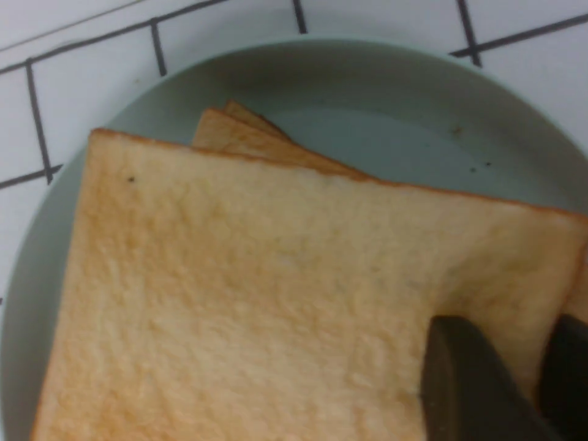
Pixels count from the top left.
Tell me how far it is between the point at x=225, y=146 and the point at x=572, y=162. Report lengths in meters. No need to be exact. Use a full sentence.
Between the point at x=225, y=146 and the point at x=572, y=162, the distance is 0.09 m.
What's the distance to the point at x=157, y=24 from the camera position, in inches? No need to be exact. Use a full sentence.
The distance from the camera to the point at x=157, y=24 is 7 in.
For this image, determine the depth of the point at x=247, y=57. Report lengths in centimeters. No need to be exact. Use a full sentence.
Along the camera's viewing axis, the point at x=247, y=57 is 15 cm out.
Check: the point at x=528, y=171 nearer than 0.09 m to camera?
no
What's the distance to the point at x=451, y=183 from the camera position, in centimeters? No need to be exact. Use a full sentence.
The range from the camera to the point at x=451, y=183 is 17 cm.
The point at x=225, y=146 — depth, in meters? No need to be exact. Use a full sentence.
The point at x=225, y=146 sits 0.14 m from the camera.
